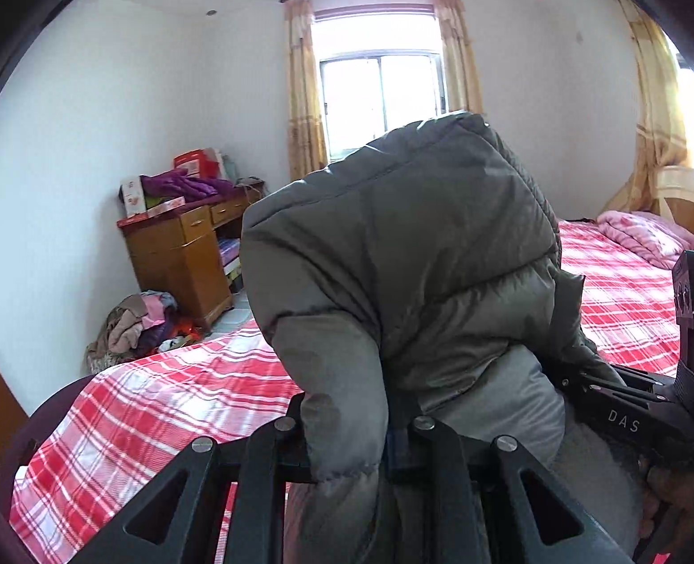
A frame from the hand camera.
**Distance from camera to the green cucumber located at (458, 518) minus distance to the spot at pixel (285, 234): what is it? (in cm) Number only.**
Not in this picture

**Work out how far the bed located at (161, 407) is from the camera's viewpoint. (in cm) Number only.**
29.2

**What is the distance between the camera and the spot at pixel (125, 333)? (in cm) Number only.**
114.6

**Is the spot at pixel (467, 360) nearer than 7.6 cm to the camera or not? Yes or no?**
No

